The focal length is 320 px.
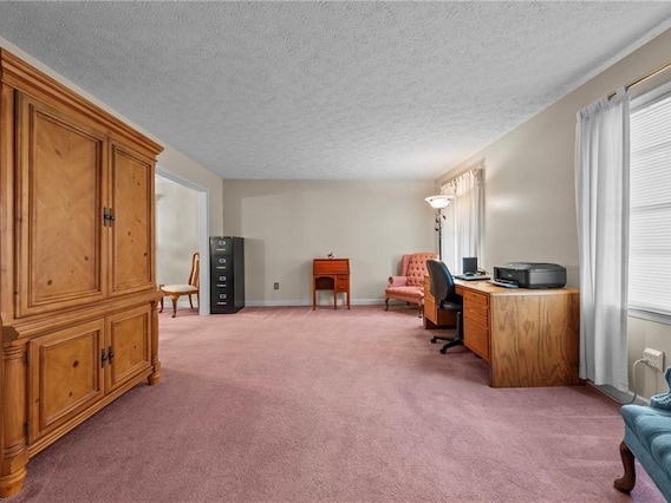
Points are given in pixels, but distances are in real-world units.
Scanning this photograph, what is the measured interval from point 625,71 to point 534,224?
1.36 m

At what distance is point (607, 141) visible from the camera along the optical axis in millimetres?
2212

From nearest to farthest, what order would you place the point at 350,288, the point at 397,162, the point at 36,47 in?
the point at 36,47 < the point at 397,162 < the point at 350,288

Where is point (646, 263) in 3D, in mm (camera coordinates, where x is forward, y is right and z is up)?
(2078, 2078, -82)

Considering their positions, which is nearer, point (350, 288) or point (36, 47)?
point (36, 47)

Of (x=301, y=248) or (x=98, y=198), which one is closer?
(x=98, y=198)

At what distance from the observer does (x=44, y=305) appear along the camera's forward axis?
162 centimetres

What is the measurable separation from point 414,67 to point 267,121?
158 cm

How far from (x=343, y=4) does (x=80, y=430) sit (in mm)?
2876

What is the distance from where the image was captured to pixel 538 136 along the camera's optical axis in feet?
10.0

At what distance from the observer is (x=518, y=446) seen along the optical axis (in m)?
1.70

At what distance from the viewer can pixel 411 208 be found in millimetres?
6146

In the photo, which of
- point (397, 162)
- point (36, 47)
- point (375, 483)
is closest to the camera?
point (375, 483)

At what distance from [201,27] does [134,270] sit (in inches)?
66.8

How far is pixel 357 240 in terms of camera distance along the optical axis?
6116 millimetres

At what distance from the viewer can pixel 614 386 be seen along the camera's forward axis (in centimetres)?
213

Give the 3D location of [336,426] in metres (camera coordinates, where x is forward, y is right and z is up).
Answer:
(1.92, 0.01, -1.07)

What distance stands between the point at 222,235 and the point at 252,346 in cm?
303

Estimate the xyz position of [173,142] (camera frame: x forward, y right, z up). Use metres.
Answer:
(3.90, -1.99, 1.34)

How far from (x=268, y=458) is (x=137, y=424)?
37.6 inches

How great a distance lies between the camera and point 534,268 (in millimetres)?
2641

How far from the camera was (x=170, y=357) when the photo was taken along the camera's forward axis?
10.6ft

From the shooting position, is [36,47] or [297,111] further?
[297,111]
